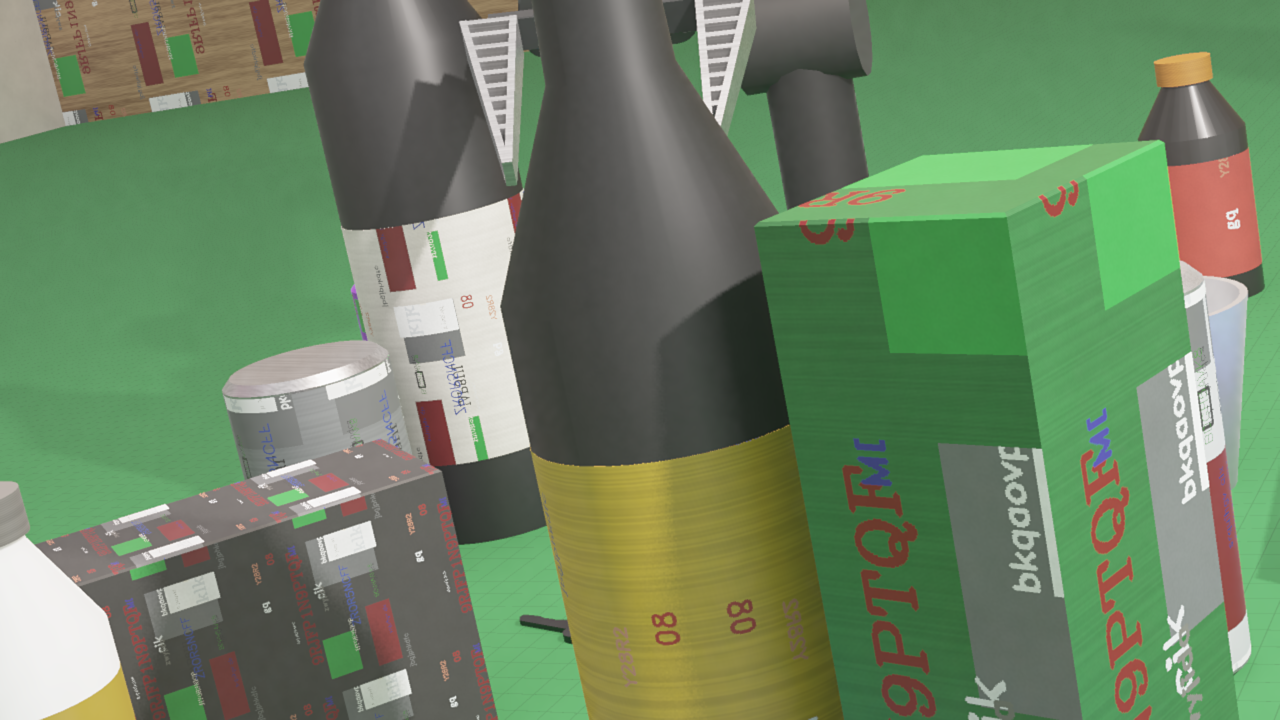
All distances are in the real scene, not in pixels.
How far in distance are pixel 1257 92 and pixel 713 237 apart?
1.427 metres

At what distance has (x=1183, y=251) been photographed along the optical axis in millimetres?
1054

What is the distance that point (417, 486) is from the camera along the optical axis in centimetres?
65.8

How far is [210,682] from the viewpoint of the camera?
63.5 cm

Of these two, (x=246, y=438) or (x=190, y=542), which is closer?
(x=190, y=542)

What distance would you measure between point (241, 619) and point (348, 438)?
181 mm

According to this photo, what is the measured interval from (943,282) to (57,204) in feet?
8.992

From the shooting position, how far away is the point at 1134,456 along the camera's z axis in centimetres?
40.3

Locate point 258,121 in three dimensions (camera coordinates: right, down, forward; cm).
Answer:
(-76.4, -47.8, 380.7)

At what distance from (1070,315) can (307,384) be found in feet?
1.563

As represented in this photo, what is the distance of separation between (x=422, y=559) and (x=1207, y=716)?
0.310m

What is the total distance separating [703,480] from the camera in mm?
442

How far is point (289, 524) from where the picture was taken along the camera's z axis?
0.640 meters

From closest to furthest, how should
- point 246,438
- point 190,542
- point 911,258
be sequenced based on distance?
point 911,258
point 190,542
point 246,438

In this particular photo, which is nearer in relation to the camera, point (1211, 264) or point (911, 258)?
point (911, 258)

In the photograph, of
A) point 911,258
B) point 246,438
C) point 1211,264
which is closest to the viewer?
point 911,258

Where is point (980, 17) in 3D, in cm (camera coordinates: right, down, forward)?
(53.1, -53.5, 296.7)

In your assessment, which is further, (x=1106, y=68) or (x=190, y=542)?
(x=1106, y=68)

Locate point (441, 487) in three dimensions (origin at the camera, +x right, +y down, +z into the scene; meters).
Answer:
(-0.069, 0.044, 0.662)

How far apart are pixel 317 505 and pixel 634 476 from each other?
9.11 inches

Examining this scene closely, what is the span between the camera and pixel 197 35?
4.706m

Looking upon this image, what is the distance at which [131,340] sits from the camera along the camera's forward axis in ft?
5.328

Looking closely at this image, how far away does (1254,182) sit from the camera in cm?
135.4
